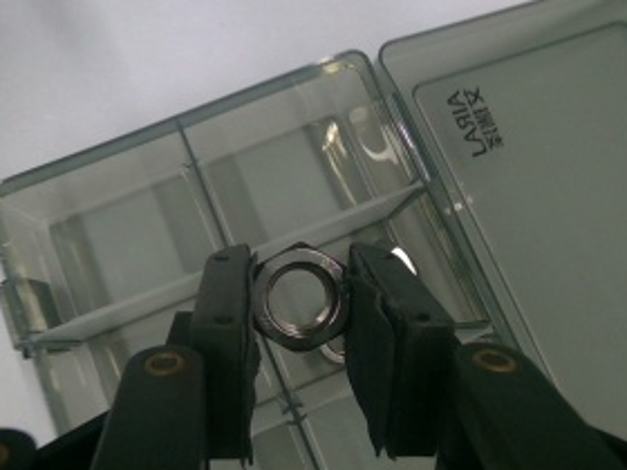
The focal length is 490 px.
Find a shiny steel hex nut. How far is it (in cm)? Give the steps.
Pixel: (301, 258)
Opposite edges: (301, 245), (301, 350)
Size in the image = 350 − 245 = 105 px
Real size ≈ 2.0 cm
Depth = focal length × real size ÷ size in the image = 490 × 2.0 ÷ 105 = 9.3 cm
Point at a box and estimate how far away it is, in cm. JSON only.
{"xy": [516, 151], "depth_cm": 18.7}
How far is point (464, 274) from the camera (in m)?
0.15
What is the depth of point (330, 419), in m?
0.18
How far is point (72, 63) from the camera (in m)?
0.20
